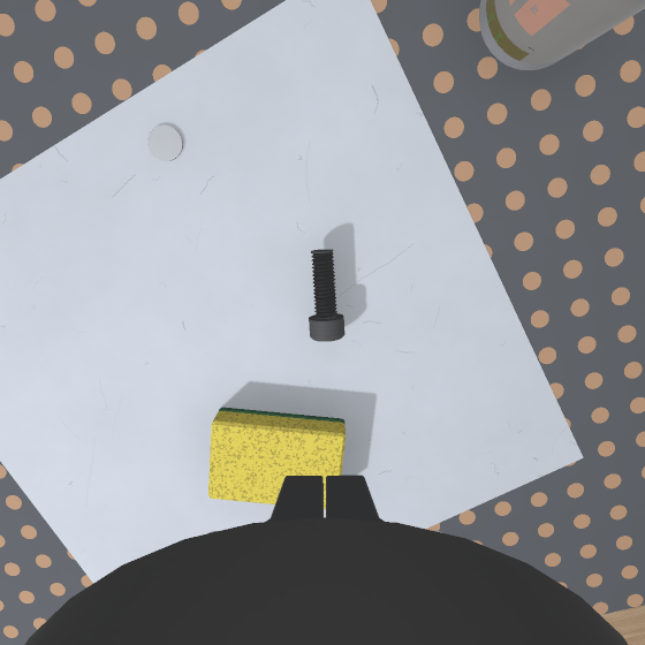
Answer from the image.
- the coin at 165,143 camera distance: 33.5 cm
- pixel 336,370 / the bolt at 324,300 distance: 6.1 cm
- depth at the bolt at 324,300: 34.1 cm
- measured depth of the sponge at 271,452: 35.9 cm
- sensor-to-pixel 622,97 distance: 32.5 cm
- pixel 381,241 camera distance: 35.0 cm
